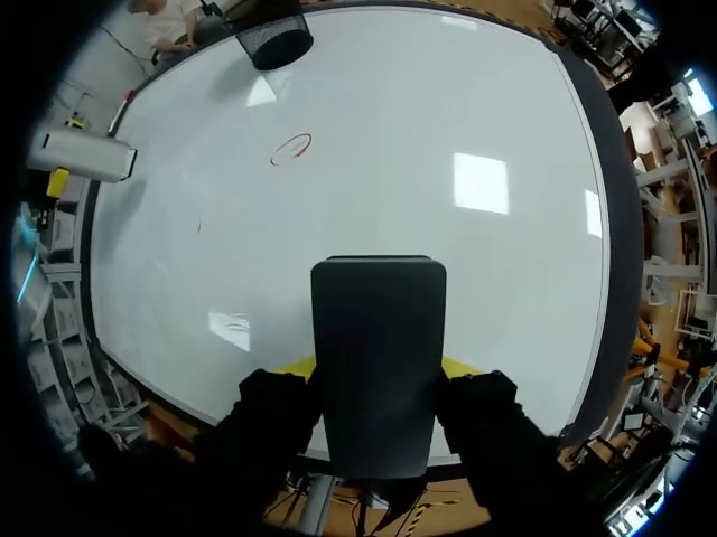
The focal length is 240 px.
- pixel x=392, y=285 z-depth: 8 centimeters.
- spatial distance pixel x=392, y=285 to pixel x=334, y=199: 13 centimeters.
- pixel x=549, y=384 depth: 18 centimeters.
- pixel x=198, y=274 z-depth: 19 centimeters.
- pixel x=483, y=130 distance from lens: 17 centimeters.
